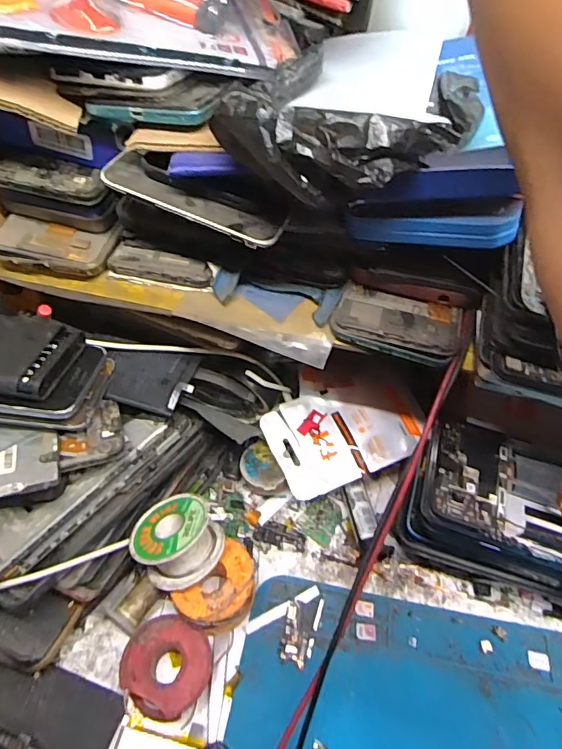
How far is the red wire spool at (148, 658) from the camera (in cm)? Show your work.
Edges: (165, 615), (165, 722)
Real size: about 6.5 cm
Apparent size = 722 - 615 = 107 px
Focal length: about 470 px
Depth = focal length * real size / apparent size = 470 * 6.5 / 107 = 28.6 cm
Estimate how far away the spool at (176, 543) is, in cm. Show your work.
Edges: (134, 561), (208, 504)
Real size: about 6.1 cm
Apparent size = sqrt((208 - 134)^2 + (561 - 504)^2) = 93 px
Depth = focal length * real size / apparent size = 470 * 6.1 / 93 = 30.8 cm
